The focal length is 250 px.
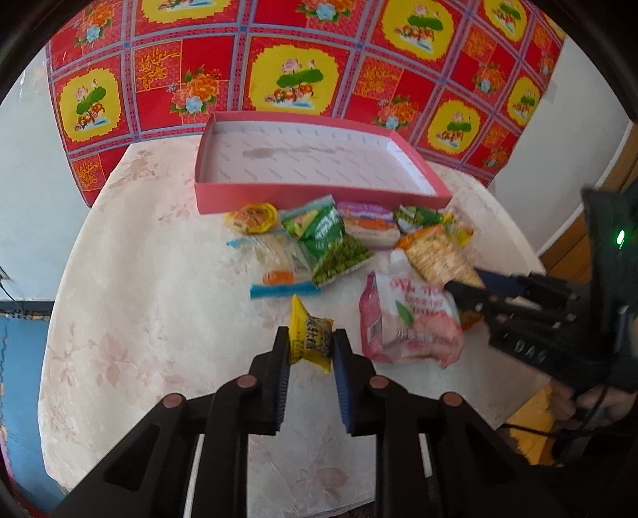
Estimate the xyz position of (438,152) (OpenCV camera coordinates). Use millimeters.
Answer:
(246, -228, 378)

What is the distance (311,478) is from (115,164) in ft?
1.462

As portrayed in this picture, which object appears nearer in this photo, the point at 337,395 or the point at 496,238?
the point at 337,395

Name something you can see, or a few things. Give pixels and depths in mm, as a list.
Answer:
- small yellow snack packet [309, 334]: 111 mm

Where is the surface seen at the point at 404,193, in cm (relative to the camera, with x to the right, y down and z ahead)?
(9.7, -8.0, 22.6)

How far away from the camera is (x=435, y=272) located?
19.1cm

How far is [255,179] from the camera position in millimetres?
233

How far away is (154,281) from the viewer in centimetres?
15.2

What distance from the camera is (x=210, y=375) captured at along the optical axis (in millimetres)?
129

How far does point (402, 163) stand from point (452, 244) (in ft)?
0.653

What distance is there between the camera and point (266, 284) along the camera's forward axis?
0.506ft

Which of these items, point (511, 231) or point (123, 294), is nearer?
point (123, 294)

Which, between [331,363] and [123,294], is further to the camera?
[123,294]

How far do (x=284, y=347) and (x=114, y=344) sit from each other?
0.121m

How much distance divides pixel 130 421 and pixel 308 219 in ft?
0.606

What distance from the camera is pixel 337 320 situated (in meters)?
0.166

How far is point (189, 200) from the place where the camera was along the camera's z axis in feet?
0.662

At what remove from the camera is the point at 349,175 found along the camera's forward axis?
0.273 m
